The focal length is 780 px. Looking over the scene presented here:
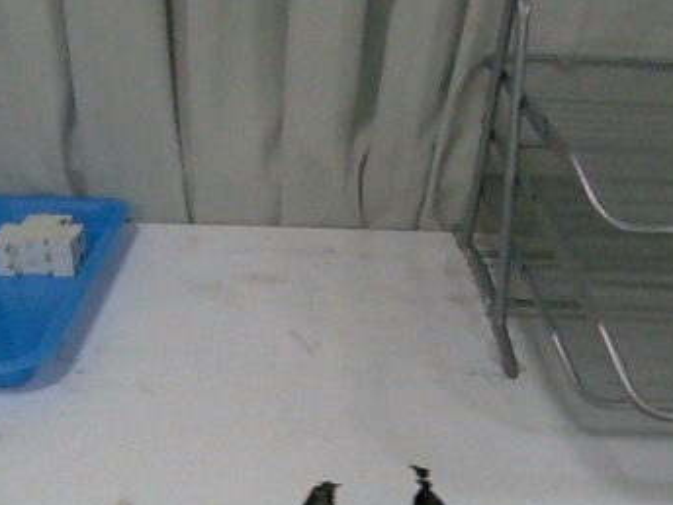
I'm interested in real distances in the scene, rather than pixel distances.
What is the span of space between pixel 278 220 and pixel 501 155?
0.239 m

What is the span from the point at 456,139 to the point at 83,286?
1.205 ft

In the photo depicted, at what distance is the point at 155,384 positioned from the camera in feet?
1.833

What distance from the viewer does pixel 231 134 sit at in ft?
2.524

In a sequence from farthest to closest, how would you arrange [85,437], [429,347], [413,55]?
1. [413,55]
2. [429,347]
3. [85,437]

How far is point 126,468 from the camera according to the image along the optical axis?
478 mm

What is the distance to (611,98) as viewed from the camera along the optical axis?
688 millimetres

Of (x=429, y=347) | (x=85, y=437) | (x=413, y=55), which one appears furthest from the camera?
(x=413, y=55)

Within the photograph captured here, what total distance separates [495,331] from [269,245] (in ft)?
0.839

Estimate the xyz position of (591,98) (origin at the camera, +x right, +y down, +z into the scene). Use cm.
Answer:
(21.5, -12.9, 68.7)

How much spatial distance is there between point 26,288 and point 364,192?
336 mm

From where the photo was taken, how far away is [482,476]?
48.7cm

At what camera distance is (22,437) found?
19.67 inches

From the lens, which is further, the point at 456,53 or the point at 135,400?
the point at 456,53

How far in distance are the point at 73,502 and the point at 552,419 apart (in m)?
0.324

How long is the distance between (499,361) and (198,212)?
0.362 meters

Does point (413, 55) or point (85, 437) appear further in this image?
point (413, 55)

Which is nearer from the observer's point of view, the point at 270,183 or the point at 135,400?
the point at 135,400

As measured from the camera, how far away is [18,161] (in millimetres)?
784

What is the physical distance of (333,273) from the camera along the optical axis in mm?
727

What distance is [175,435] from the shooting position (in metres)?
0.510

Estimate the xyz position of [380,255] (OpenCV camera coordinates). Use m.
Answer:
(0.042, 0.004, 0.766)

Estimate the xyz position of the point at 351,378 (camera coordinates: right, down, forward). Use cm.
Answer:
(1.1, 9.4, 57.7)
